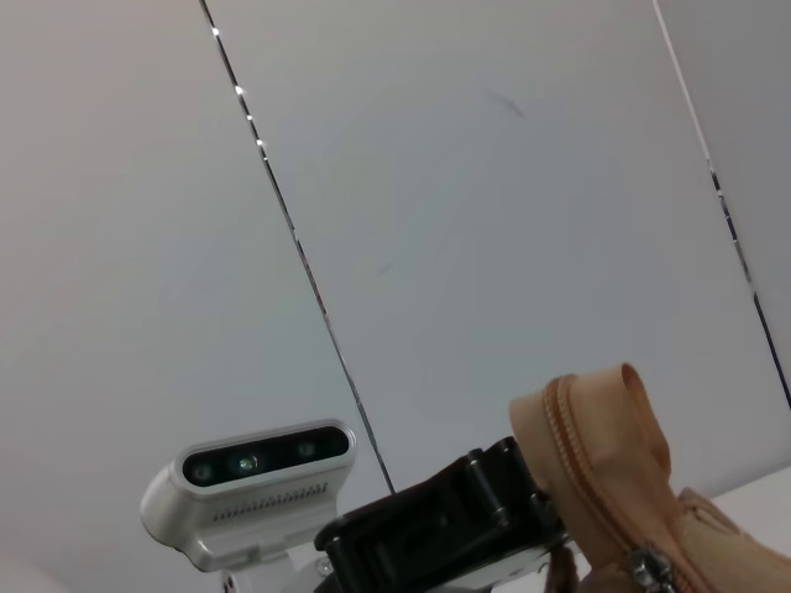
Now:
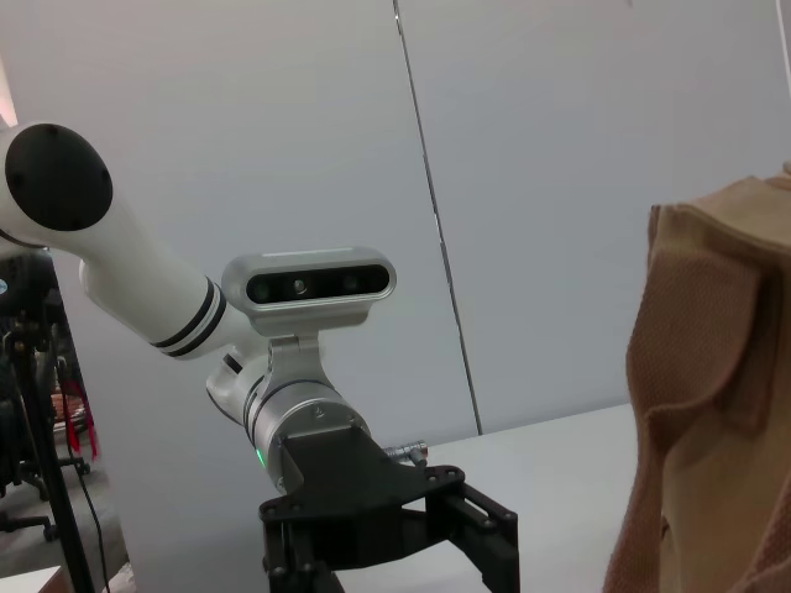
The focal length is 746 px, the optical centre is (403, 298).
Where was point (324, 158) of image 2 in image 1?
[207, 328]
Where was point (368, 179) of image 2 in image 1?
[262, 342]
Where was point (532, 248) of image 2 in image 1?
[456, 384]
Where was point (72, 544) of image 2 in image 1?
out of view
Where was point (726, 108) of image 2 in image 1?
[640, 199]
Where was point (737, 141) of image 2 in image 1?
[659, 232]
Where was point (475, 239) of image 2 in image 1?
[391, 385]
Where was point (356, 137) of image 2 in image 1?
[240, 299]
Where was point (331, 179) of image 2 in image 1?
[220, 349]
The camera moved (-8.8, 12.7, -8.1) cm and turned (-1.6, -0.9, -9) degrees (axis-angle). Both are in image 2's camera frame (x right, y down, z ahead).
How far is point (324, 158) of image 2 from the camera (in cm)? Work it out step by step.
In image 1: (207, 328)
Lens distortion: small
Without the rotation = (207, 328) rotated by (1.6, 0.9, 9) degrees = (219, 277)
Disparity in y = 277 - 158 = 119 px
Pixels from centre = 277 - 298 = -21 px
Depth = (focal length * move down - pixels from centre * move ahead) / disparity = (746 * 12.7 - (-21) * (-8.1)) / 119 = (9474.2 - 170.1) / 119 = 9304.1 / 119 = 78.2 cm
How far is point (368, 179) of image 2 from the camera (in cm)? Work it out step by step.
In image 1: (262, 342)
Lens distortion: small
Without the rotation = (262, 342) rotated by (1.6, 0.9, 9) degrees = (271, 300)
Disparity in y = 300 - 179 = 121 px
Pixels from centre = 300 - 298 = 2 px
Depth = (focal length * move down - pixels from centre * move ahead) / disparity = (746 * 12.7 - 2 * (-8.1)) / 121 = (9474.2 - (-16.2)) / 121 = 9490.4 / 121 = 78.4 cm
